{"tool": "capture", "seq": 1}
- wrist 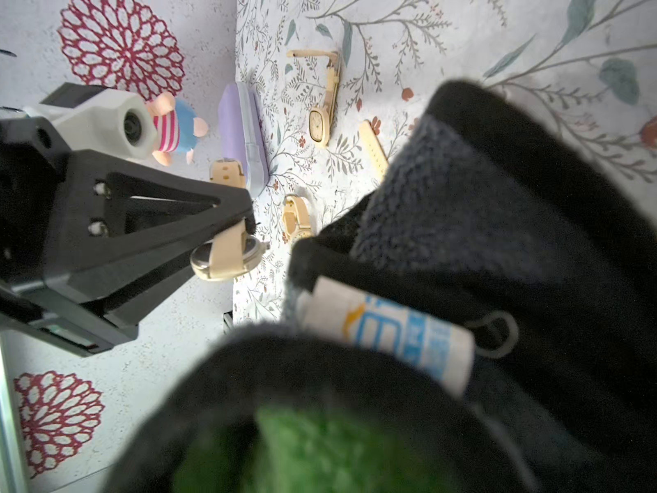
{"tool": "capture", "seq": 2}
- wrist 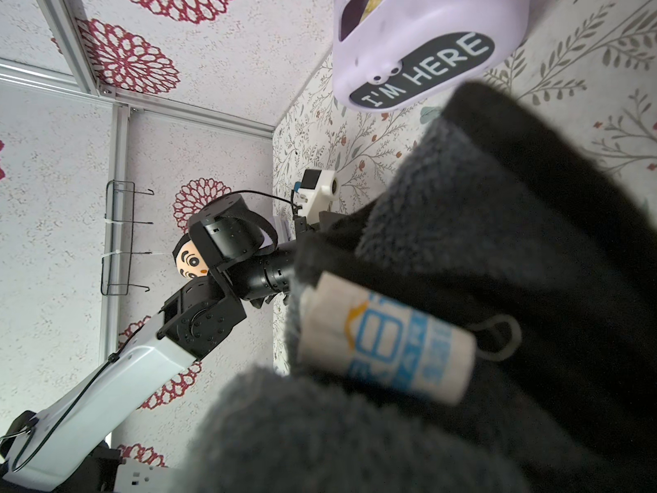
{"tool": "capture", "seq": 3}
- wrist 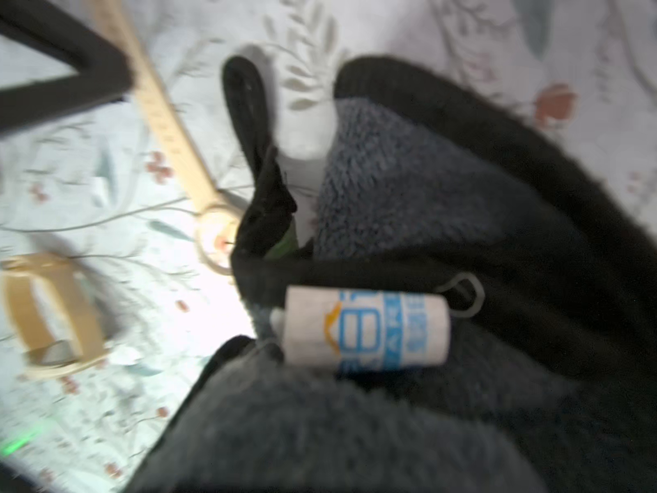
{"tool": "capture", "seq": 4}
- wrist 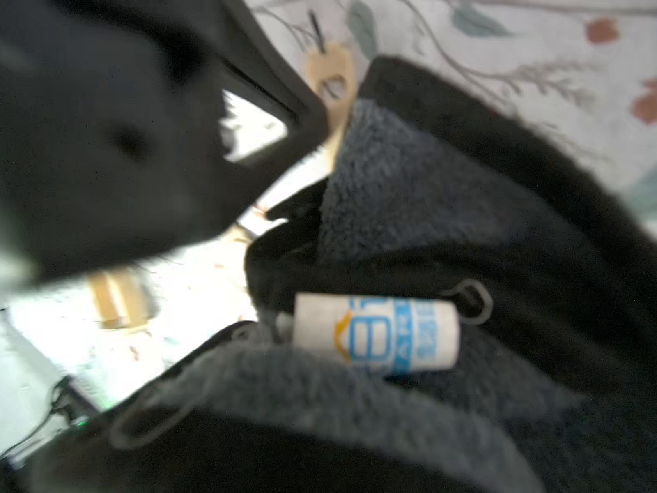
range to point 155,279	9.1 inches
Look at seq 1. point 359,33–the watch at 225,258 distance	9.6 inches
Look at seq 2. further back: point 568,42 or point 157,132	Point 157,132
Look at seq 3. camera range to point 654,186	3.3 inches
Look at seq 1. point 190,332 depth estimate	26.3 inches
